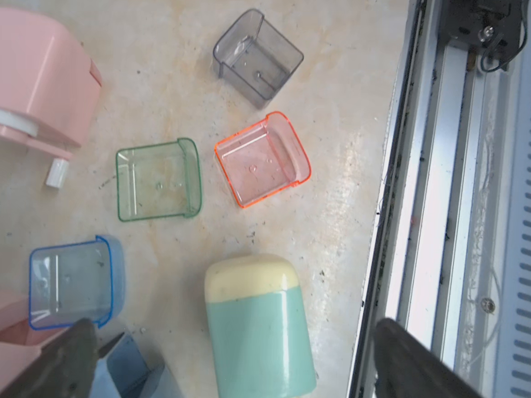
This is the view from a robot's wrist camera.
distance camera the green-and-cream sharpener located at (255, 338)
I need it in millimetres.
Approximately 157 millimetres

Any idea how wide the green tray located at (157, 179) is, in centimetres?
Approximately 6.6 centimetres

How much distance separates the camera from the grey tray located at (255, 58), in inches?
Approximately 10.5 inches

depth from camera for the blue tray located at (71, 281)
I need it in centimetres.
Approximately 22.4 centimetres

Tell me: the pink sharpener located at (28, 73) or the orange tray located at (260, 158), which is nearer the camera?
The pink sharpener

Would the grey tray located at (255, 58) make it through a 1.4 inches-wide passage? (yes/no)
No

